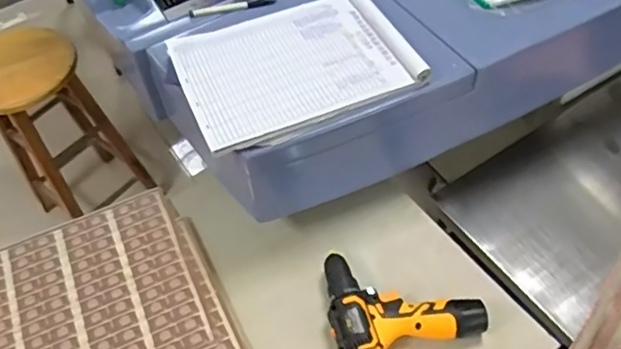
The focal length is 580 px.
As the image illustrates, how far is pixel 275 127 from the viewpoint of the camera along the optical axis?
0.735 metres

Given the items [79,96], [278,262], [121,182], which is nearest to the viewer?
[278,262]

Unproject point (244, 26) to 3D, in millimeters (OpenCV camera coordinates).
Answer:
(-95, -214, 842)

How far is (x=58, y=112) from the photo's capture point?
1.642 metres

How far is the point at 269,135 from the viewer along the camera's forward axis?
0.733 metres

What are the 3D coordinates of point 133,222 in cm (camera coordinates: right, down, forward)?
(-28.4, 7.7, 92.9)

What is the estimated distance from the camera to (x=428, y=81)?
30.57 inches

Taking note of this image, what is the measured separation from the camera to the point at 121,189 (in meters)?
1.879

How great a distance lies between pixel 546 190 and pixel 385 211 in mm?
330

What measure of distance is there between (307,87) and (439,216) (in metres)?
0.359

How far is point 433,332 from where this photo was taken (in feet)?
2.482

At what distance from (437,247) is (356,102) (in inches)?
10.28

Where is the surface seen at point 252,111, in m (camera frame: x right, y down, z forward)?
(-0.075, -0.082, 0.758)

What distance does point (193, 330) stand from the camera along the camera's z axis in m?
0.808

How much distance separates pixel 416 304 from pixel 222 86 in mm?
393

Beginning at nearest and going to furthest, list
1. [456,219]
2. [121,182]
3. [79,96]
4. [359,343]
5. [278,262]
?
[359,343] < [278,262] < [456,219] < [79,96] < [121,182]

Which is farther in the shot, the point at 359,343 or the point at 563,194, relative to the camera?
the point at 563,194

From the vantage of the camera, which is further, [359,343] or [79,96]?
[79,96]

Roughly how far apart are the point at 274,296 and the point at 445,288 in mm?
244

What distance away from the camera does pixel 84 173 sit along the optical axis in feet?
6.151

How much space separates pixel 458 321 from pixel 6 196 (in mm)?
1698

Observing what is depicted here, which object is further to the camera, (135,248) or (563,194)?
(563,194)

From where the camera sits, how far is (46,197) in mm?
1691
